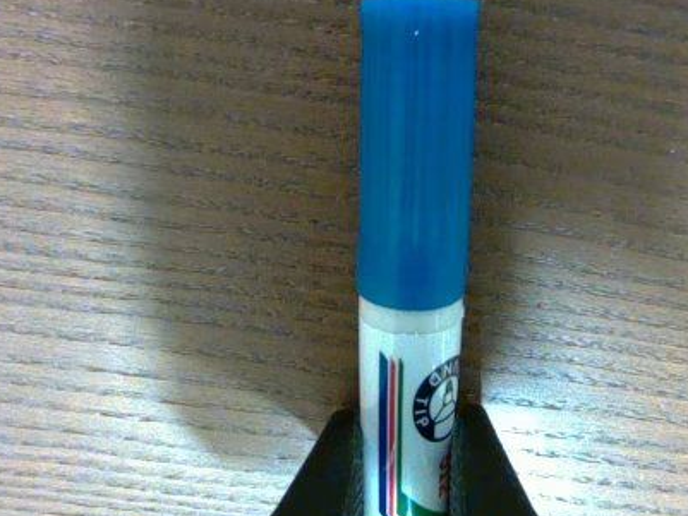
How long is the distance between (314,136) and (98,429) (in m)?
0.063

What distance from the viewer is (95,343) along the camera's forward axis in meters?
0.093

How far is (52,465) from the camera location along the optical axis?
10.3 cm

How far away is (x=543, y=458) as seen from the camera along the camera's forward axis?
9.5cm

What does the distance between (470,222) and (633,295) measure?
29 millimetres

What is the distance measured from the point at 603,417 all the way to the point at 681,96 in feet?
0.174

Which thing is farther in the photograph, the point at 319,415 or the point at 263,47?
the point at 319,415

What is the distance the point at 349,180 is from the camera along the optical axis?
0.080 m

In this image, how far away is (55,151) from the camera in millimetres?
82

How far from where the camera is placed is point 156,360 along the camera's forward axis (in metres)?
0.093

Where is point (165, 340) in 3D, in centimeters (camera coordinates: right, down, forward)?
(-2.8, 1.3, 9.2)

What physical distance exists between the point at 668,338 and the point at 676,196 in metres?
0.024

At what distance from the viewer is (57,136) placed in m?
0.081

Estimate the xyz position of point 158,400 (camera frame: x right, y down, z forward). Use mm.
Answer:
(-30, 24, 96)

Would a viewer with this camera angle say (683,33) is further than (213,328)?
No

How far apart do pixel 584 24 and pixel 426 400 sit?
2.15 inches

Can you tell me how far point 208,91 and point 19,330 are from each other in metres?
0.050

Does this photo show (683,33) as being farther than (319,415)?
No

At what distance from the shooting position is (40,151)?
8.2 cm

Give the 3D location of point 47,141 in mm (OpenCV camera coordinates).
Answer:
(-42, -17, 82)

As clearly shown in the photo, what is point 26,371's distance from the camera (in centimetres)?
9.6
